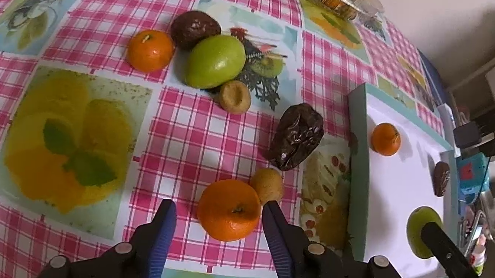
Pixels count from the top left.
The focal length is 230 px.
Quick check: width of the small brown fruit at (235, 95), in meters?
0.023 m
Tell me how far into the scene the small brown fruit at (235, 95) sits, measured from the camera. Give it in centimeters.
16.4 cm
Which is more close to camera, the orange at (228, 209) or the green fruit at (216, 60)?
the orange
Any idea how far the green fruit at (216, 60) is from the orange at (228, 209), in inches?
4.0 in
